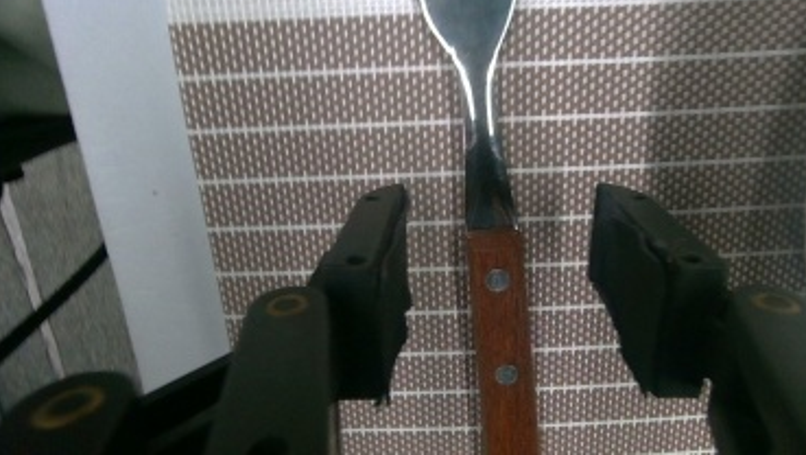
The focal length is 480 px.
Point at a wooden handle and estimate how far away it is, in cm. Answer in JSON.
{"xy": [494, 246], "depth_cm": 11.7}
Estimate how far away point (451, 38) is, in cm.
10.9
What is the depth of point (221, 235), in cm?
12.6
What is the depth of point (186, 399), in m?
0.06
